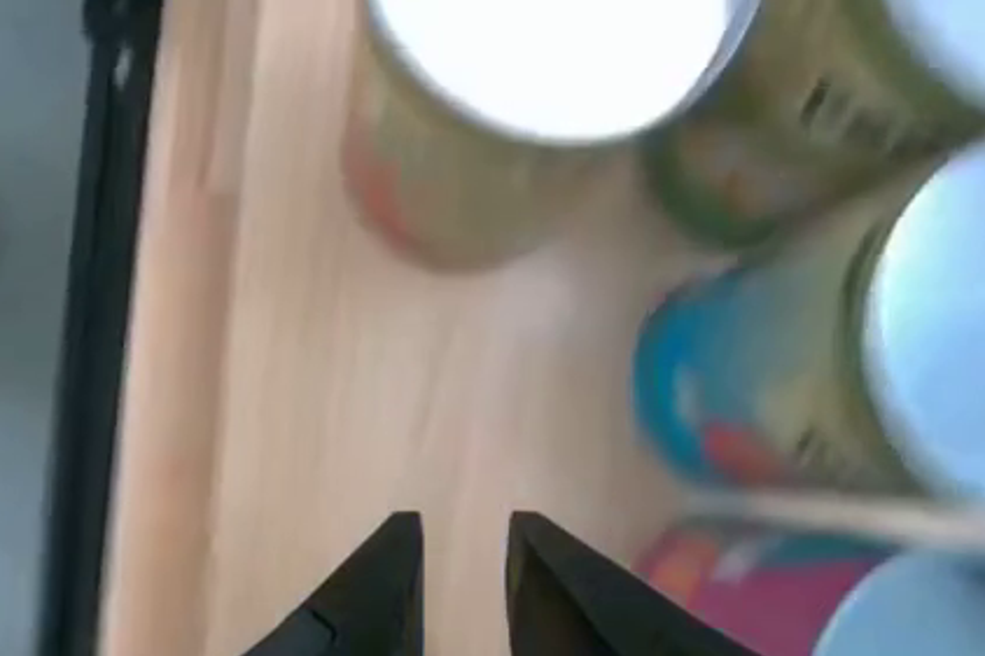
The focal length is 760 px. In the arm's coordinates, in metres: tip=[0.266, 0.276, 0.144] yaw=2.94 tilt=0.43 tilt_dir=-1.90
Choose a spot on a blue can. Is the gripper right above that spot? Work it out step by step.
Blue can: pixel (948, 320)
Going straight down, the gripper lands at: (414, 505)
Gap right in the image ≈ 0.084 m
Gap up in the image ≈ 0.035 m
Image right, in the arm's axes = (cos(yaw), sin(yaw)) = (cos(2.94), sin(2.94)) = (-0.980, 0.200)
Image up, in the arm's axes = (-sin(yaw), cos(yaw)) = (-0.200, -0.980)
Move = gap right · image right + gap up · image up = 0.084 · (-0.980, 0.200) + 0.035 · (-0.200, -0.980) = (-0.089, -0.018) m
Goal = tip + move = (0.266, 0.276) + (-0.089, -0.018) = (0.177, 0.258) m
Length of the move = √((-0.089)² + (-0.018)²) = 0.091 m
Lined up (within 0.02 m)? 0.091 ≥ 0.02, so no
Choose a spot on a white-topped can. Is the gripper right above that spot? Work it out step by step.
White-topped can: pixel (552, 64)
Going straight down, the gripper lands at: (414, 505)
Gap right in the image ≈ 0.015 m
Gap up in the image ≈ 0.077 m
Image right, in the arm's axes = (cos(yaw), sin(yaw)) = (cos(2.94), sin(2.94)) = (-0.980, 0.200)
Image up, in the arm's axes = (-sin(yaw), cos(yaw)) = (-0.200, -0.980)
Move = gap right · image right + gap up · image up = 0.015 · (-0.980, 0.200) + 0.077 · (-0.200, -0.980) = (-0.030, -0.072) m
Goal = tip + move = (0.266, 0.276) + (-0.030, -0.072) = (0.236, 0.204) m
Length of the move = √((-0.030)² + (-0.072)²) = 0.078 m
Lined up (within 0.02 m)? 0.078 ≥ 0.02, so no
